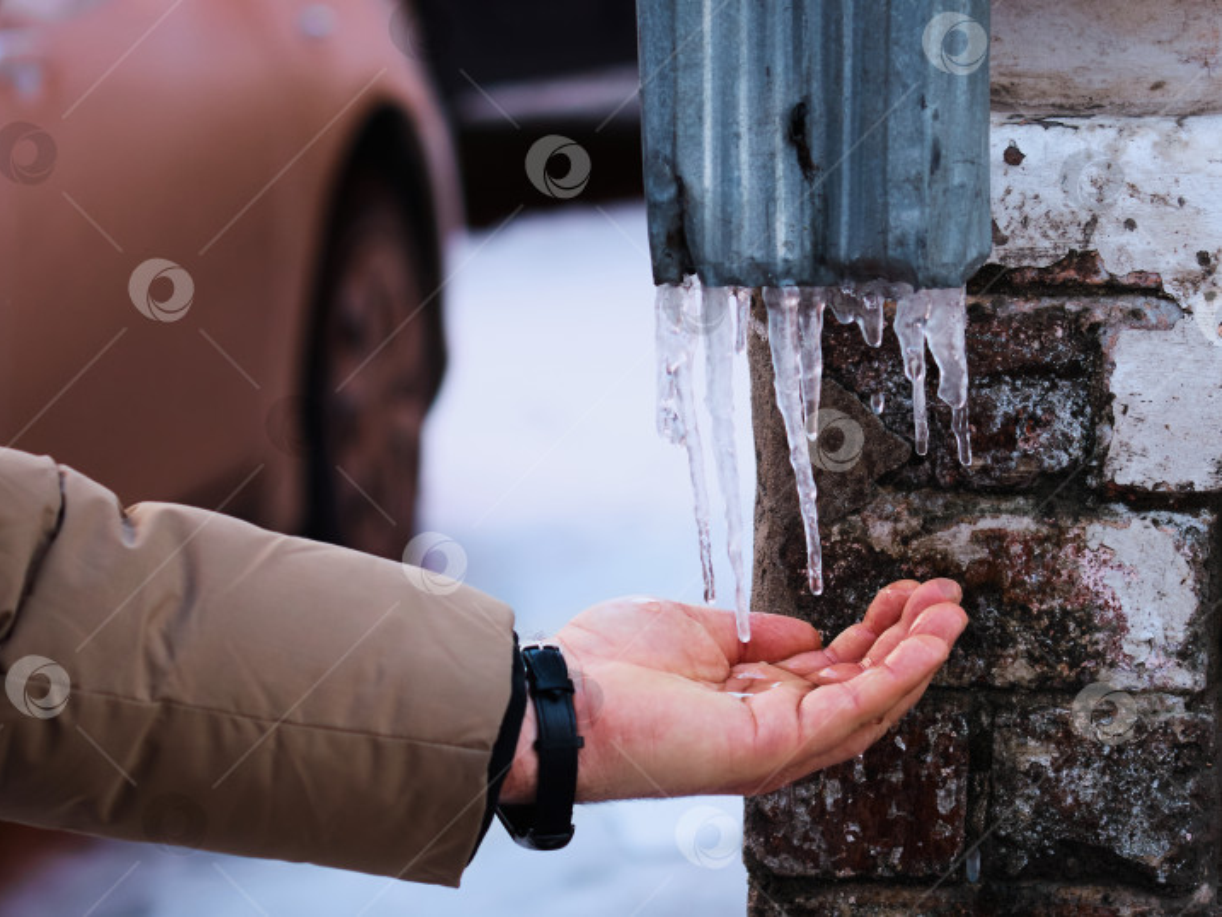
### Kindly provide the distance between the hanging ice at (718, 397) and pixel (905, 493). (in metres) Format: JSON
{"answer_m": 0.124}

### Kindly provide the distance between the wristwatch at (549, 754) and the icicle at (725, 437). (in metres) Format: JSON
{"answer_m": 0.142}

### Kindly provide the distance between pixel (667, 709) and pixel (1205, 201). (in metres) Format: JSON
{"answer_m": 0.305}

### Compute the depth of the hanging ice at (718, 397) in camera coordinates. (in metres) Format: JSON
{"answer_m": 0.770}

### I'd like the distance from the camera to the wristwatch at (549, 754). (in metres) Format: JSON
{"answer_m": 0.777}

### Guess how far pixel (667, 709) is from the lens. (in metres) Format: JSON
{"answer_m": 0.796}

### Do you think pixel (905, 493) or pixel (817, 195) is closer to the camera? Format: JSON
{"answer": "pixel (817, 195)"}

